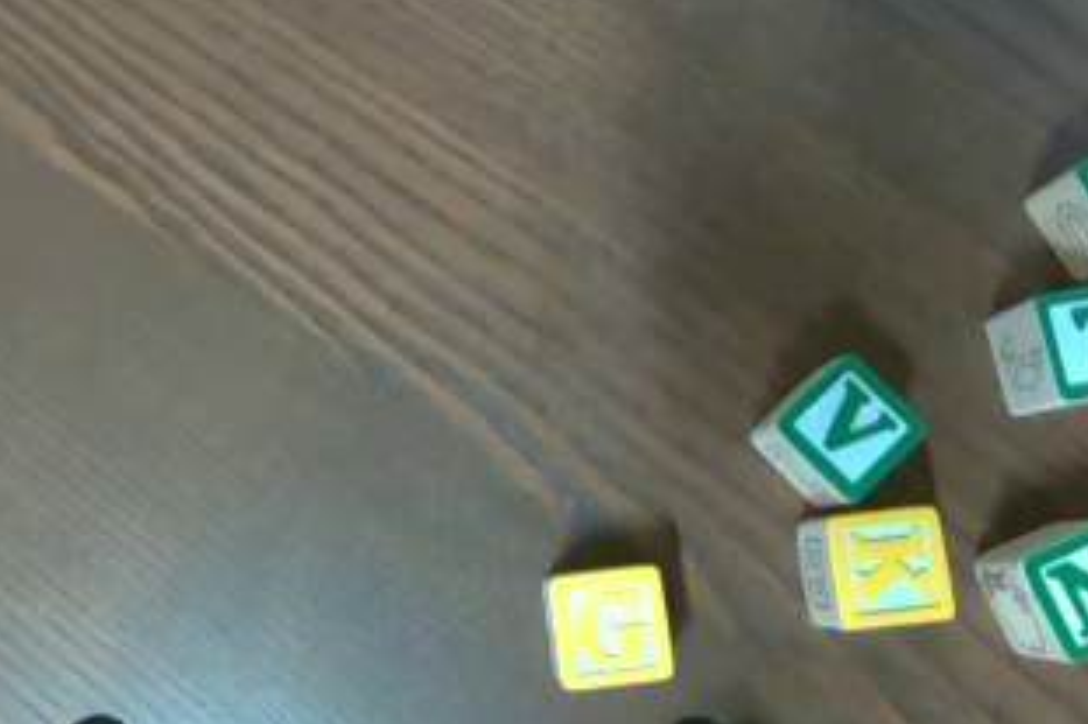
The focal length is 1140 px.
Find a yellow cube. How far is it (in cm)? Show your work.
Location: (603, 606)
Edges: (549, 636), (667, 621)
Size in pixels = √((667 − 549)² + (636 − 621)²) = 119 px
True size ≈ 3.2 cm
Depth = focal length × true size ÷ size in pixels = 1140 × 3.2 ÷ 119 = 30.7 cm
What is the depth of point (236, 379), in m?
0.352
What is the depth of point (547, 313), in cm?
34.9
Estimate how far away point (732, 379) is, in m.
0.341
